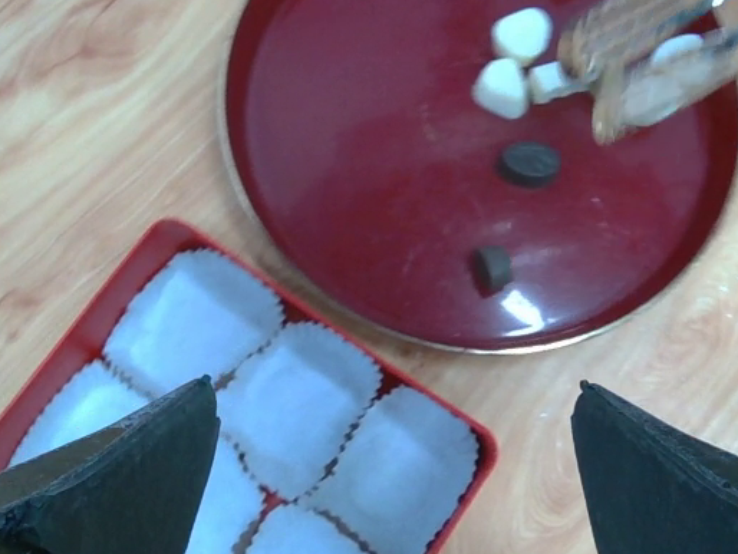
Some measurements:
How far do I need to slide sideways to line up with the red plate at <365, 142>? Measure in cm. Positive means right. -2.0
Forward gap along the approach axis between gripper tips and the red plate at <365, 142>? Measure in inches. 9.2
